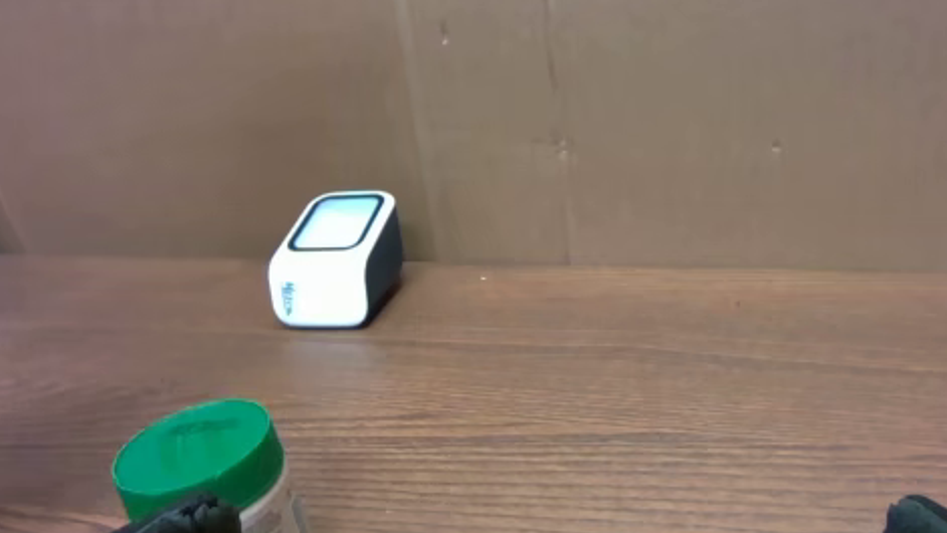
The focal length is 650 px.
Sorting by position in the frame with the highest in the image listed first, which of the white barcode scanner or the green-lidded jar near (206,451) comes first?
the white barcode scanner

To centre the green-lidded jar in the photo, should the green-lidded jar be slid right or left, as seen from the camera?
right

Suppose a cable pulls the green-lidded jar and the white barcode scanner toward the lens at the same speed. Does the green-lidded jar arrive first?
yes

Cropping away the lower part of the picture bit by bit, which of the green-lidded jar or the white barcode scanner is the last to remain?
the white barcode scanner

